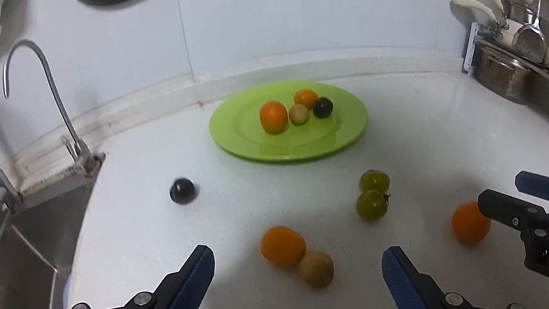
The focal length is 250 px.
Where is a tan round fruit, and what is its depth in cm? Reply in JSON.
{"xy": [315, 266], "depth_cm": 16.5}
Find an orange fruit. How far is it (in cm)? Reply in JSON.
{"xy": [470, 226], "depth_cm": 17.6}
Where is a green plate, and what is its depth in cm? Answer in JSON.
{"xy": [234, 125], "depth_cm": 33.0}
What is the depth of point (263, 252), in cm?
17.8
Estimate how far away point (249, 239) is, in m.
0.211
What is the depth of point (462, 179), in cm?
25.3
